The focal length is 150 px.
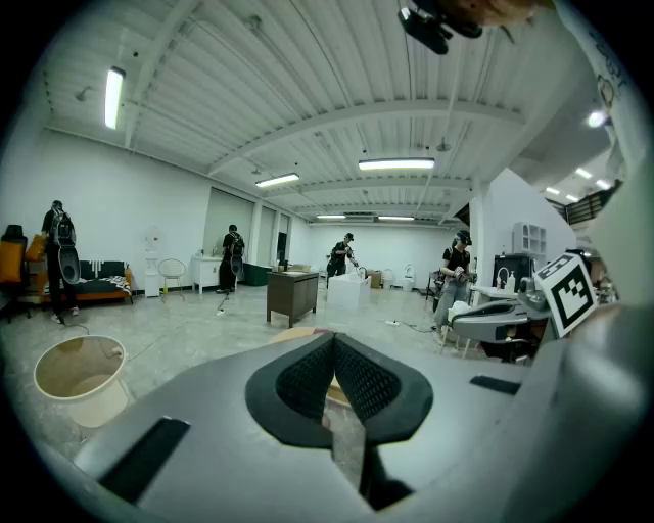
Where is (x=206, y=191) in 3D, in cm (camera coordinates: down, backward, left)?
(-166.0, -299.5, 306.2)

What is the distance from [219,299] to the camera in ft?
8.653

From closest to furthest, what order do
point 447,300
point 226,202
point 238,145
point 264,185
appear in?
point 447,300 → point 238,145 → point 264,185 → point 226,202

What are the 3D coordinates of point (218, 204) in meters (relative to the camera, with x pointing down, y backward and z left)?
(-1.440, -3.424, 3.010)

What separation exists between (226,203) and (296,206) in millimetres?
2656

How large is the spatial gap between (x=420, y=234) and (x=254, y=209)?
233.05 inches

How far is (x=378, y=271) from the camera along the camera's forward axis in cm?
585.2

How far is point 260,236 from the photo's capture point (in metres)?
4.907

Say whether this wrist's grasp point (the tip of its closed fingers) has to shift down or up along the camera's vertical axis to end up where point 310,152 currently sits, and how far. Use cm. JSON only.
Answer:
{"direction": "up", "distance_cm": 198.0}

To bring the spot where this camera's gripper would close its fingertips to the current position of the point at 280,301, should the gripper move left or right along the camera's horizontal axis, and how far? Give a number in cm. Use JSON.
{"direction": "left", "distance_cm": 71.5}

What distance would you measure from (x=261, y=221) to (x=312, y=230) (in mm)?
2165

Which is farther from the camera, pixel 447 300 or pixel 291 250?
pixel 291 250

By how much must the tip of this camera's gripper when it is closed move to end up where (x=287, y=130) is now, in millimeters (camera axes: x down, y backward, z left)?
(-1856, -1627, 621)

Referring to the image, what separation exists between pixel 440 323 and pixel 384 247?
4.333m

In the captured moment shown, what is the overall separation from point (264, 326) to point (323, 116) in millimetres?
2892

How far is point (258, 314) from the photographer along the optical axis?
92.34 inches

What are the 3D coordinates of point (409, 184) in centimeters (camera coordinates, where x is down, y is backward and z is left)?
(-155.1, -281.6, -161.3)

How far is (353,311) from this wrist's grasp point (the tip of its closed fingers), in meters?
3.079

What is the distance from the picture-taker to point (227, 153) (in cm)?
235.9

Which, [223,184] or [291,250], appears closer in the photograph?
[223,184]

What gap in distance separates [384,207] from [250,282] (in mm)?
4654

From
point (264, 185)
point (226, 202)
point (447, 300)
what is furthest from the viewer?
point (226, 202)

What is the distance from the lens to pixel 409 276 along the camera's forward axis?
18.020 ft

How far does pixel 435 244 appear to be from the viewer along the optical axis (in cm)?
509.7

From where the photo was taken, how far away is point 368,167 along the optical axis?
85.91 inches

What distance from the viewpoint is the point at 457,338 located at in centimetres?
160.6
